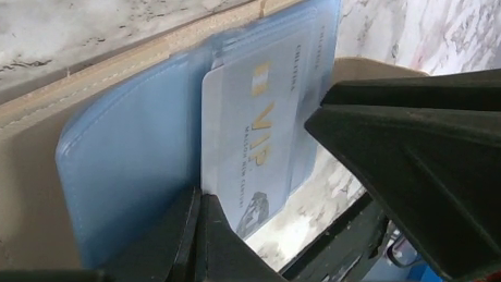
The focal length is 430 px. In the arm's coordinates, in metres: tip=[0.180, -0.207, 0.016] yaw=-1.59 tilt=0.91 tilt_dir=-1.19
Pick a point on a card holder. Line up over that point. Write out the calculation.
Card holder: at (129, 150)
Where the gripper would land: (182, 197)
Offset right in the picture ≈ -0.026 m
Offset up in the picture ≈ 0.035 m
Picture right, in the arm's axes = (cos(yaw), sin(yaw)) = (cos(-1.59), sin(-1.59)) = (-0.019, -1.000)
Picture up, in the arm's axes = (-sin(yaw), cos(yaw)) = (1.000, -0.019)
Move = offset right * picture right + offset up * picture up = -0.026 * (-0.019, -1.000) + 0.035 * (1.000, -0.019) = (0.035, 0.025) m
New position = tip + move = (0.180, -0.207) + (0.035, 0.025) = (0.215, -0.182) m
Distance to move = sqrt(0.035^2 + 0.025^2) = 0.043 m
Lined up to begin with (within 0.02 m)? 0.043 >= 0.02, so no
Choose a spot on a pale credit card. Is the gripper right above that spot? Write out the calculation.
Pale credit card: at (252, 94)
Where the gripper would land: (182, 197)
Offset right in the picture ≈ 0.025 m
Offset up in the picture ≈ 0.033 m
Picture right, in the arm's axes = (cos(yaw), sin(yaw)) = (cos(-1.59), sin(-1.59)) = (-0.019, -1.000)
Picture up, in the arm's axes = (-sin(yaw), cos(yaw)) = (1.000, -0.019)
Move = offset right * picture right + offset up * picture up = 0.025 * (-0.019, -1.000) + 0.033 * (1.000, -0.019) = (0.033, -0.026) m
New position = tip + move = (0.180, -0.207) + (0.033, -0.026) = (0.213, -0.233) m
Distance to move = sqrt(0.033^2 + (-0.026)^2) = 0.042 m
Lined up (within 0.02 m)? 0.042 >= 0.02, so no
